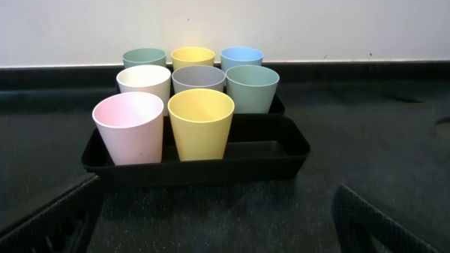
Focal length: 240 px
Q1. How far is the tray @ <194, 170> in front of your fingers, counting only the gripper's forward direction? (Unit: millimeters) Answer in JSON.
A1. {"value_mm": 150}

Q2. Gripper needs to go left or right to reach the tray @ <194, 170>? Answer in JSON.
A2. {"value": "left"}

